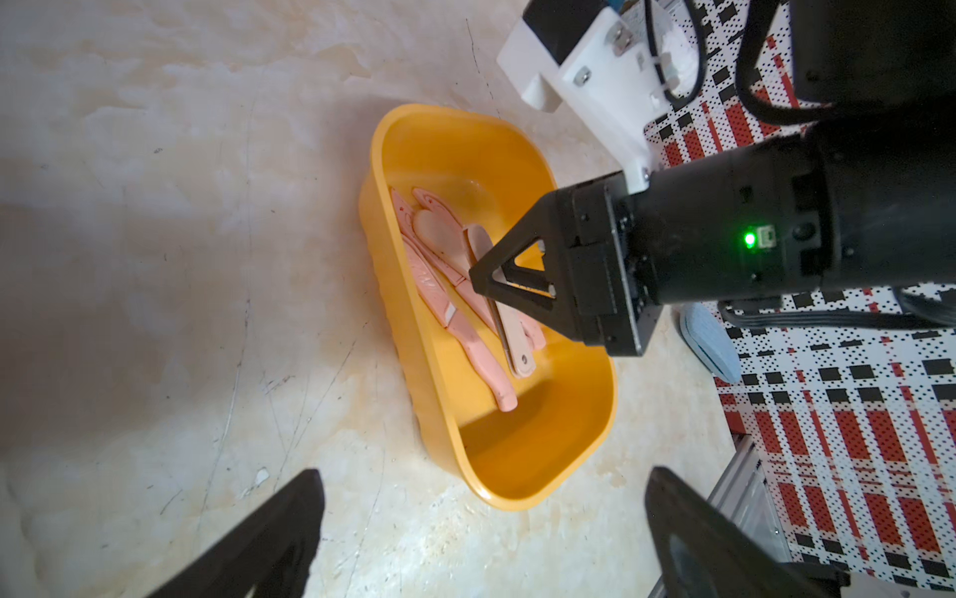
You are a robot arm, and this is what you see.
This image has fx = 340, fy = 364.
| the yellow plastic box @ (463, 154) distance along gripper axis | 23.7 centimeters. |
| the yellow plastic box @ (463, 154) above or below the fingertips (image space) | Above. |
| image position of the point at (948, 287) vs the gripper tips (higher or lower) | Higher. |
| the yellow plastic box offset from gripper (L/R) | Left: 1.5 centimeters. |
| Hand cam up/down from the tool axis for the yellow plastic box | Up. |
